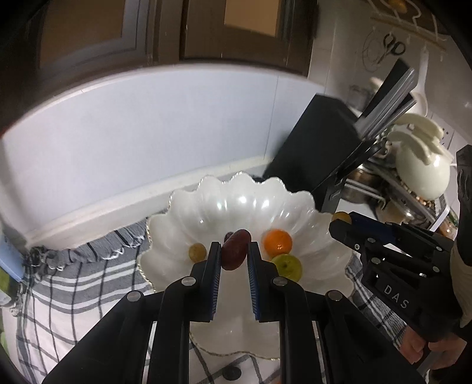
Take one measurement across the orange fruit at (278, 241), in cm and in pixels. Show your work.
True size ≈ 4.3 cm
Opposite edges: (263, 245), (291, 238)
Apparent size = √((291 − 263)² + (245 − 238)²) = 29 px
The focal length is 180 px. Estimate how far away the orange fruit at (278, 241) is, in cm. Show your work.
Depth = focal length × true size / apparent size = 180 × 4.3 / 29 = 26.7 cm
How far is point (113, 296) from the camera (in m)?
0.197
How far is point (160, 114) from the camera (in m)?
0.235
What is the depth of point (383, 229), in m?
0.124
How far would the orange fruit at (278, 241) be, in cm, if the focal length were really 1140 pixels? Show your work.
Depth = focal length × true size / apparent size = 1140 × 4.3 / 29 = 169.0 cm
